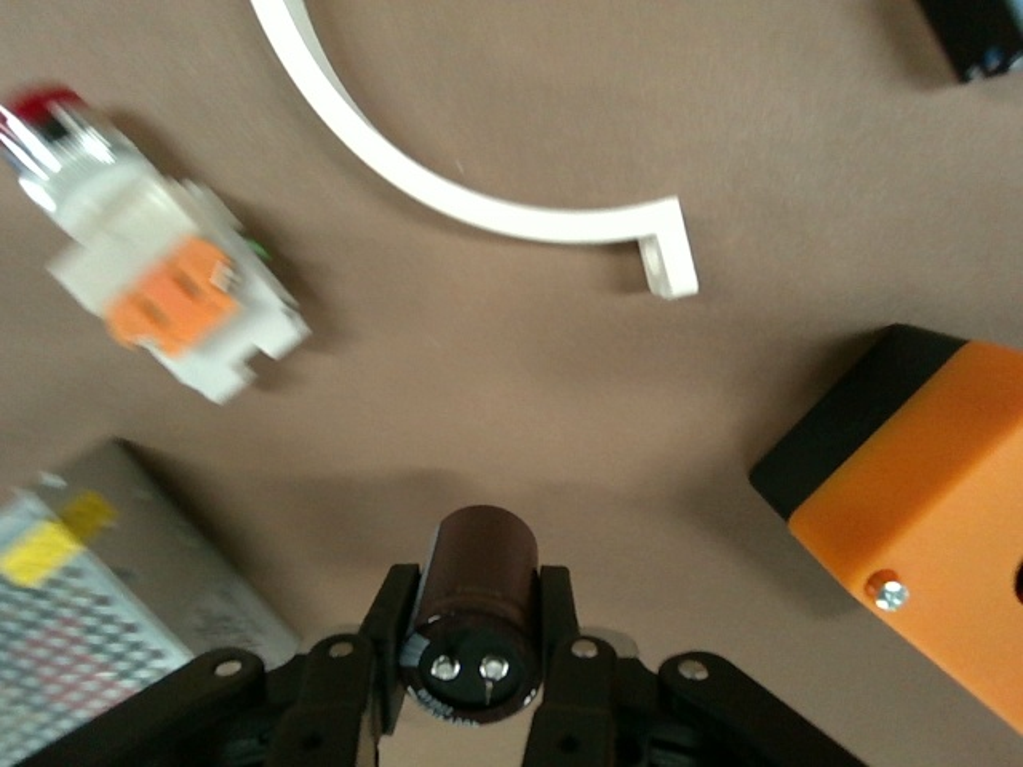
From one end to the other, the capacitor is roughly 5.2 cm.
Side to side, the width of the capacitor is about 2.7 cm.
